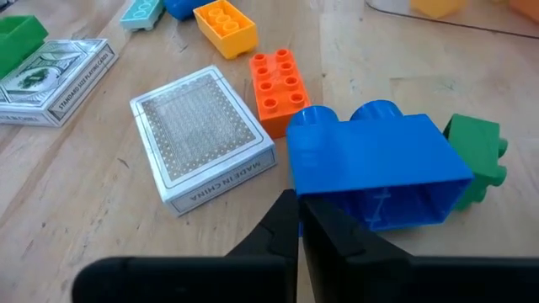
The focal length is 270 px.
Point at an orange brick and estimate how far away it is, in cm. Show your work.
Pixel: (278, 82)
Edge pixels: (256, 98), (304, 88)
Span in the image = sqrt((304 - 256)^2 + (98 - 88)^2) = 49 px
True span ≈ 3.1 cm
Depth = focal length * true span / span in the image = 270 * 3.1 / 49 = 17.1 cm
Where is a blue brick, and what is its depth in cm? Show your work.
Pixel: (379, 161)
Edge pixels: (293, 173), (459, 158)
Span in the image = sqrt((459 - 293)^2 + (173 - 158)^2) = 167 px
True span ≈ 6.4 cm
Depth = focal length * true span / span in the image = 270 * 6.4 / 167 = 10.3 cm
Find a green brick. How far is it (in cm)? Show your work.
Pixel: (470, 133)
Edge pixels: (472, 118), (484, 197)
Span in the image = sqrt((484 - 472)^2 + (197 - 118)^2) = 80 px
True span ≈ 3.6 cm
Depth = focal length * true span / span in the image = 270 * 3.6 / 80 = 12.2 cm
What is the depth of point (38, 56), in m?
0.24
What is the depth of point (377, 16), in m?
0.24
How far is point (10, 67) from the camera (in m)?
0.23
